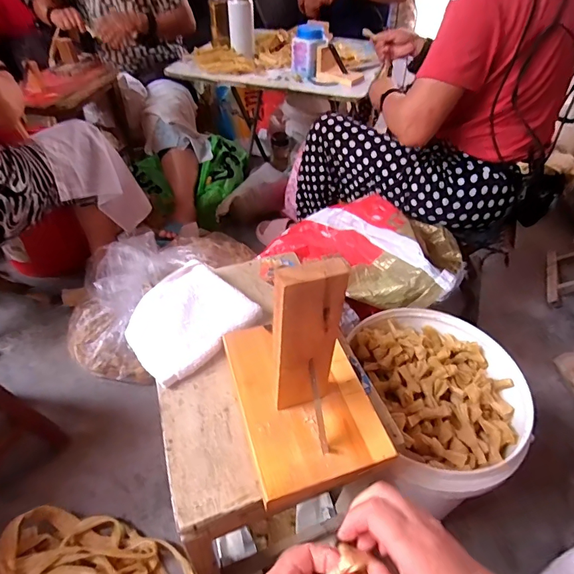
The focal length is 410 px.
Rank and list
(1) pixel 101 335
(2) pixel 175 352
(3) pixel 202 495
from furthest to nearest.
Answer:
(1) pixel 101 335, (2) pixel 175 352, (3) pixel 202 495

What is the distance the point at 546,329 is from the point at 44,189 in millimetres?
1354

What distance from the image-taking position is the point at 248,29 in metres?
1.194

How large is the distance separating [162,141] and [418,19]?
1.749 meters

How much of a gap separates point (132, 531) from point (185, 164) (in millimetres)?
1074

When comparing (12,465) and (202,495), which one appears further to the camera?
(12,465)

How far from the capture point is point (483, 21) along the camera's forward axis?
2.424ft

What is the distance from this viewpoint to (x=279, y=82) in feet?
3.721

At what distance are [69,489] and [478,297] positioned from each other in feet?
3.758

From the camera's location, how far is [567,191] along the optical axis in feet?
4.786

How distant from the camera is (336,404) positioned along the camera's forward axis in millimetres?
456

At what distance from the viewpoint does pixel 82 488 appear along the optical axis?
851 millimetres

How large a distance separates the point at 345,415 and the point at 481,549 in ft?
1.865

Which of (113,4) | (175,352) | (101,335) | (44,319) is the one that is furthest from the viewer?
(113,4)

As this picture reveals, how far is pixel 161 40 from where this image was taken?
1.518 metres

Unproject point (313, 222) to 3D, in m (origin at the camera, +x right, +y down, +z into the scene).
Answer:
(0.066, -0.158, 1.006)

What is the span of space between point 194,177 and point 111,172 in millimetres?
380

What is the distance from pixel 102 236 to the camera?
114.4 centimetres

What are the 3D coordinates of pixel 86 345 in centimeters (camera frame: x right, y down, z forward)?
(-49.0, 14.2, 100.7)

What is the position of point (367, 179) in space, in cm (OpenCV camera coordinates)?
(20.1, -27.1, 103.6)

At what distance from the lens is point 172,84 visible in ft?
4.890

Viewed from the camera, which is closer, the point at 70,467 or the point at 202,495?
the point at 202,495

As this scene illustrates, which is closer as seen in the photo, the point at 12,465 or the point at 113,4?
the point at 12,465
